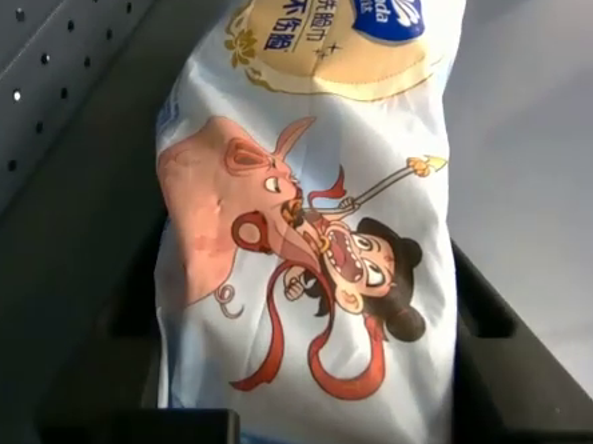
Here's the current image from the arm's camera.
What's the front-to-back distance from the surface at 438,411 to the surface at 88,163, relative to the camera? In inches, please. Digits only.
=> 6.0
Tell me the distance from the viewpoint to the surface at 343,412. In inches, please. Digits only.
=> 2.6
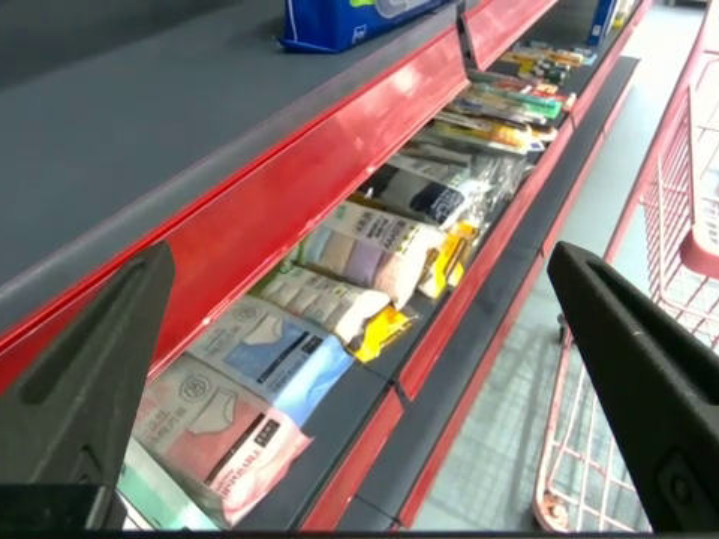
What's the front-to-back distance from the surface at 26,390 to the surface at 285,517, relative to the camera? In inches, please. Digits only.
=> 16.3
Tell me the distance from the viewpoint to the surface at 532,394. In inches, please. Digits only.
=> 46.6
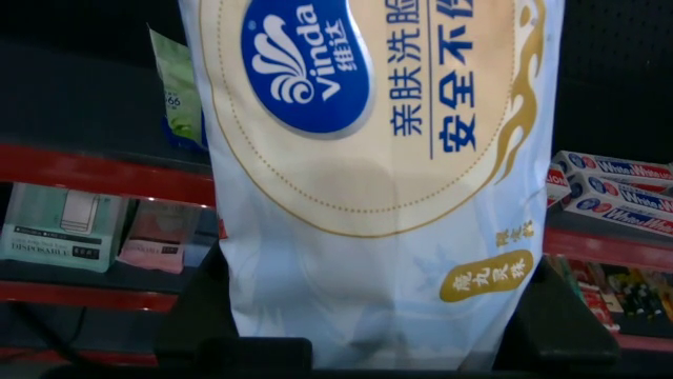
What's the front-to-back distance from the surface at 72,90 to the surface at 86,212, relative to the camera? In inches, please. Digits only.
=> 10.4
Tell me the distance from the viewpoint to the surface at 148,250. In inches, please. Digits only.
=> 26.1
